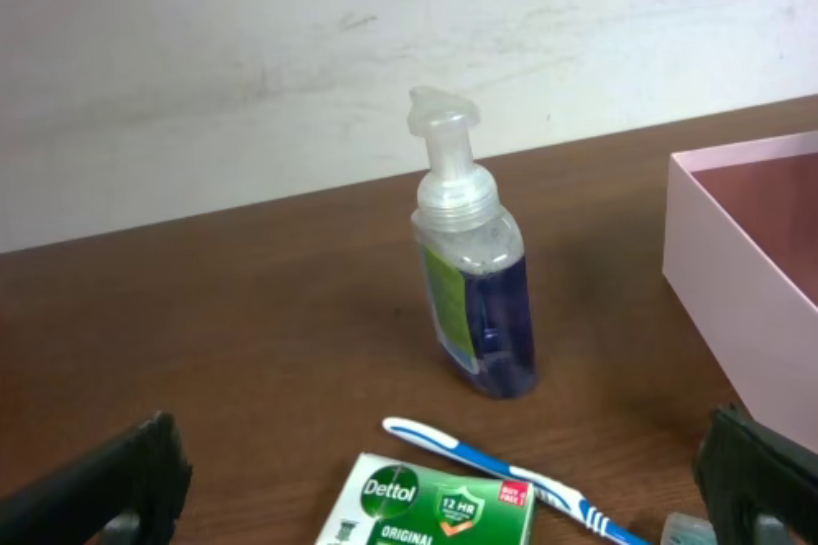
Prompt: In this camera frame, is the soap box at (406, 504) above or below where the gripper is pointing, i.e. should it move up or down?
Response: down

Prompt: How far ahead of the fingertips is the toothbrush, measured along the gripper's pointing direction, in millimetres? Roughly is fine.
Response: 151

Prompt: How far is the spray bottle at (468, 235) from the end effector fingertips, in millimetres? Roughly is fine.
Response: 170

